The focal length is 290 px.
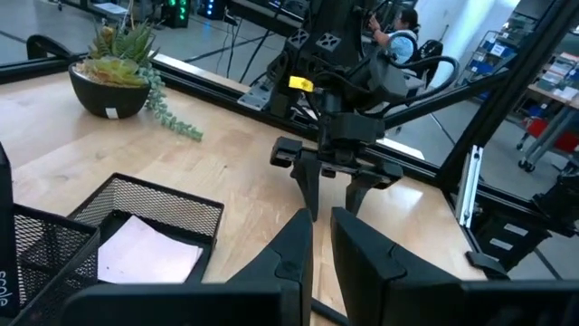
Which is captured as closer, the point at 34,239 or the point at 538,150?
the point at 34,239

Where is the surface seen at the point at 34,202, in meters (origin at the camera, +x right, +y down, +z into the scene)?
(-0.234, 0.033, 0.264)

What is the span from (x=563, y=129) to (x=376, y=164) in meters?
4.286

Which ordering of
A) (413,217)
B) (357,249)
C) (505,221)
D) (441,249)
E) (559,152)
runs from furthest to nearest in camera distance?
1. (559,152)
2. (505,221)
3. (413,217)
4. (441,249)
5. (357,249)

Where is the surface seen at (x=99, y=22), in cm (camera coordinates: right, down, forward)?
(-229.4, -172.0, 346.4)

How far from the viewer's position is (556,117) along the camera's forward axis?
3433 mm

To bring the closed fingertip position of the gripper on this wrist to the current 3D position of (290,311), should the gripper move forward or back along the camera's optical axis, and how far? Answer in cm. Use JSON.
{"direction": "back", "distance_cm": 6.7}

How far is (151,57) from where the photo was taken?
0.440 metres

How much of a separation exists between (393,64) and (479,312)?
1.167 ft

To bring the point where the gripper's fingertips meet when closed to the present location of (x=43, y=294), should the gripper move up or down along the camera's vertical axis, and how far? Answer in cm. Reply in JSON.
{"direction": "down", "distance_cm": 3.2}

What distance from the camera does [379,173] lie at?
384 millimetres

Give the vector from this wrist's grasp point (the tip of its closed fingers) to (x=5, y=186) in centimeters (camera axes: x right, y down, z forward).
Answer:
(-14.4, -1.0, 2.7)

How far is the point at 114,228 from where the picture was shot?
26.0 centimetres

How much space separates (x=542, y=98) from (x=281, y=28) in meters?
4.342

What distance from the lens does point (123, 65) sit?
390mm

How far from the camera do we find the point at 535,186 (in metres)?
3.129

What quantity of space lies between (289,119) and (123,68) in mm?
288

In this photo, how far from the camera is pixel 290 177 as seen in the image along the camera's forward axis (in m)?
0.401

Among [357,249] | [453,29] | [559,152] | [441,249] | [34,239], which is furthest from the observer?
[453,29]

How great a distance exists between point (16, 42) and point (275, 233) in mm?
3250

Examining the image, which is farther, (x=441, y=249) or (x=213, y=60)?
(x=213, y=60)

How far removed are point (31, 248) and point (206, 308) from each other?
0.178 meters

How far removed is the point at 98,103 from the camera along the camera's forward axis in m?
0.387

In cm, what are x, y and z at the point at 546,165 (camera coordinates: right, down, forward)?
(334.2, -1.2, 379.7)

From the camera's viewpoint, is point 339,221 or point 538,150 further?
point 538,150

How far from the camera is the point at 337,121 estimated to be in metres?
0.347

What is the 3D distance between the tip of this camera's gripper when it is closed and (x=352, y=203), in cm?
28.0
